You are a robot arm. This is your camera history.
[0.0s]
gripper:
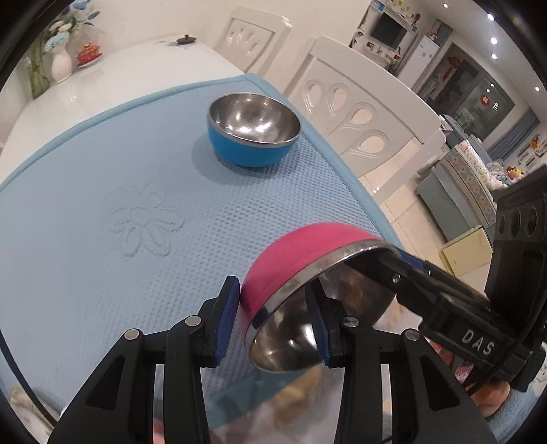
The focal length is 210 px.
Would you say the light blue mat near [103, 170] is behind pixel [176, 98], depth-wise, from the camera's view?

No.

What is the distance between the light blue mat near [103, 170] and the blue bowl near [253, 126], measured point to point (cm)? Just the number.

21.7

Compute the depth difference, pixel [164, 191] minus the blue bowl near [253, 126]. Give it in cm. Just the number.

-3.9

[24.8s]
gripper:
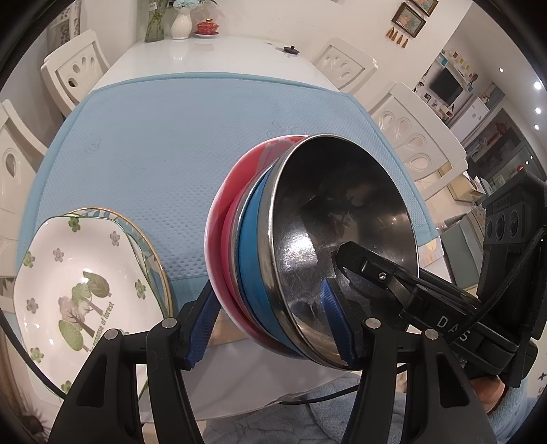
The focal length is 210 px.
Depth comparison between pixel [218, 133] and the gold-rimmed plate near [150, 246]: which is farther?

pixel [218, 133]

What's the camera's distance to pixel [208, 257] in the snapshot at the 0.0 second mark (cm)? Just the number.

20.2

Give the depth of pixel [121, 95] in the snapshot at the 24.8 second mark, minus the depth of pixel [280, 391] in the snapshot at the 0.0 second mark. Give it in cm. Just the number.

11.4

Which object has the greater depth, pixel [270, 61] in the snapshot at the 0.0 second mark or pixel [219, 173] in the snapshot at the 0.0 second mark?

pixel [270, 61] in the snapshot at the 0.0 second mark

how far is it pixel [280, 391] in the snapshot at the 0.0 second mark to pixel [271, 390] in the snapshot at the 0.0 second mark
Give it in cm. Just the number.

1.0

